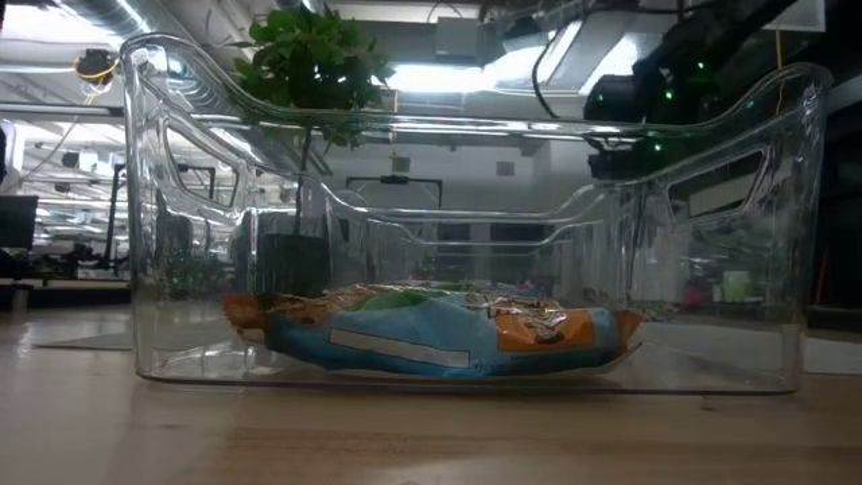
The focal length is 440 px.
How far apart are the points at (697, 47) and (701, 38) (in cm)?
1.2
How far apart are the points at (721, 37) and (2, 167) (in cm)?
73.4
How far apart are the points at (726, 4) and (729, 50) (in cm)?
5.2
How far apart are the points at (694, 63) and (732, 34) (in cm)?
4.5
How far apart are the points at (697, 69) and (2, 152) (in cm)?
72.9
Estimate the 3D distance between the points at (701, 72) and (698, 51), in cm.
4.4
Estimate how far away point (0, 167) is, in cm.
39.0
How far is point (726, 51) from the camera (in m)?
0.52
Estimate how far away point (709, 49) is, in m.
0.50
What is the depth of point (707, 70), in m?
0.54
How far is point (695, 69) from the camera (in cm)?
52.9
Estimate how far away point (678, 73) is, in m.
0.55
